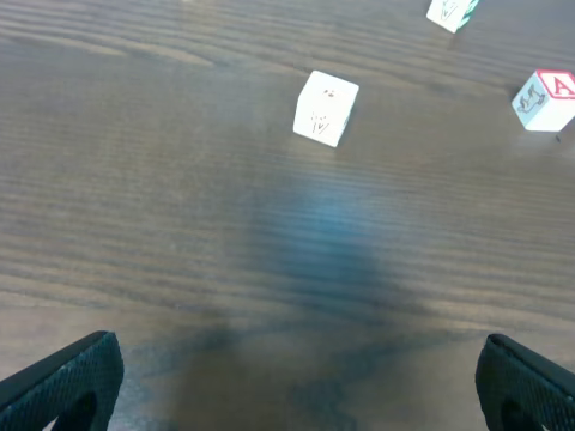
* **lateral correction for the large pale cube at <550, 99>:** Right.
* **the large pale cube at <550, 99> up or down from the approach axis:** Up.
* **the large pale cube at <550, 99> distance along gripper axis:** 8 in.
